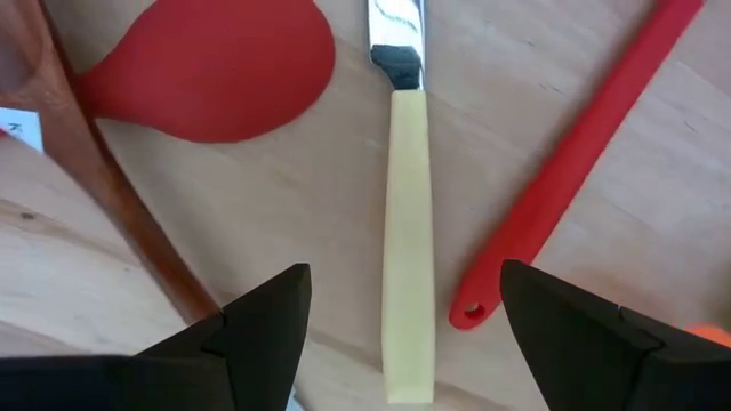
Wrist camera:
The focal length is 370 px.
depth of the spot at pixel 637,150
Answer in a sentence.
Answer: The depth of the spot at pixel 637,150 is 12.4 centimeters.
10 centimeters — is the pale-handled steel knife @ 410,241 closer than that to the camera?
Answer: No.
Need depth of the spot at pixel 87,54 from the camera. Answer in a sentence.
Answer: Relative to the camera, the spot at pixel 87,54 sits at a depth of 10.8 centimeters.
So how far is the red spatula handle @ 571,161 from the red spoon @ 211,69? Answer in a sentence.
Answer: From the red spatula handle @ 571,161 to the red spoon @ 211,69 it is 11.5 centimeters.
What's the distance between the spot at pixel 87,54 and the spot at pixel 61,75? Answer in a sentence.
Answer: Taking depth into account, the spot at pixel 87,54 and the spot at pixel 61,75 are 1.1 centimeters apart.
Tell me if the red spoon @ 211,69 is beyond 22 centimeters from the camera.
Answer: No.
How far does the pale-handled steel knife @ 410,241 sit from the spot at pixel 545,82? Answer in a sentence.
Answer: Taking depth into account, the spot at pixel 545,82 and the pale-handled steel knife @ 410,241 are 6.6 centimeters apart.
